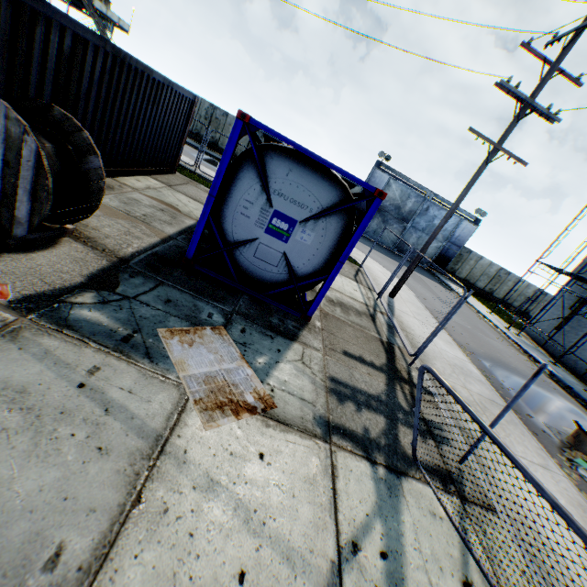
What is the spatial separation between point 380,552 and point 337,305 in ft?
18.8

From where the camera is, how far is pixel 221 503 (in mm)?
2602

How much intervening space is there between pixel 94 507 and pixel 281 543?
1539 millimetres

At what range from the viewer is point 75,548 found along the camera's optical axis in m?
1.95

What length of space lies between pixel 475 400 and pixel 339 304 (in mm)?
4062

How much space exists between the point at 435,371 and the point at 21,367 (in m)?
4.09

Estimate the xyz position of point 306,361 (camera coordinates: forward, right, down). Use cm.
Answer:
(511, 23, 119)

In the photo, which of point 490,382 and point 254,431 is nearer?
point 254,431

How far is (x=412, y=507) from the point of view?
11.6 ft

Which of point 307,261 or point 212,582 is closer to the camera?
point 212,582

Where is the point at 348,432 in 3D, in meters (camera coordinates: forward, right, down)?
(4.11, 0.76, 1.95)

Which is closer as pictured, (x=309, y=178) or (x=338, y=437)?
(x=338, y=437)

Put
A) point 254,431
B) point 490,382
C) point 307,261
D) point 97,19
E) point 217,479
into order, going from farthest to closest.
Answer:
1. point 97,19
2. point 490,382
3. point 307,261
4. point 254,431
5. point 217,479

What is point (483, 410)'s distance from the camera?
22.6 feet

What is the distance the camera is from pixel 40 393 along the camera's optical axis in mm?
2658

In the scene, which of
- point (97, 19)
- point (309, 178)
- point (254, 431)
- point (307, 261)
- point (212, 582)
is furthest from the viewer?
point (97, 19)

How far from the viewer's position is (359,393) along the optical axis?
504 centimetres

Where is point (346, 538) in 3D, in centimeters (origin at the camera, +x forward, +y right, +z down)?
(285, 51, 239)

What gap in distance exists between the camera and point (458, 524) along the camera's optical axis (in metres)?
3.60

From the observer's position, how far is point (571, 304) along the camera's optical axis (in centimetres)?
1981

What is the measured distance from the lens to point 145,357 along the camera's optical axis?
140 inches

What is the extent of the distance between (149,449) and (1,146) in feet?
12.9

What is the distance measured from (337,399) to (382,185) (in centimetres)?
2625
